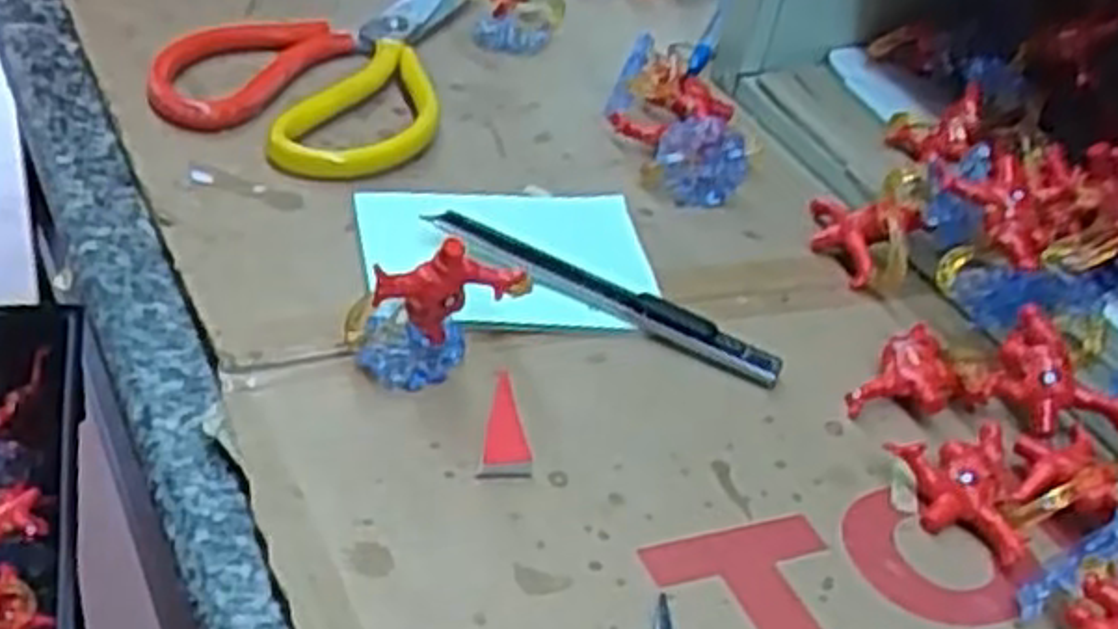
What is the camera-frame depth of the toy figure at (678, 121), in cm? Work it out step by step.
Edges: (644, 35), (716, 207)
Physical span parallel to the image plane ~ 7.5 cm
Span in pixels = sqrt((716 - 644)**2 + (207 - 35)**2) = 186 px
Focal length ~ 1280 px
Depth = focal length * physical span / span in pixels = 1280 * 7.5 / 186 = 51.6 cm
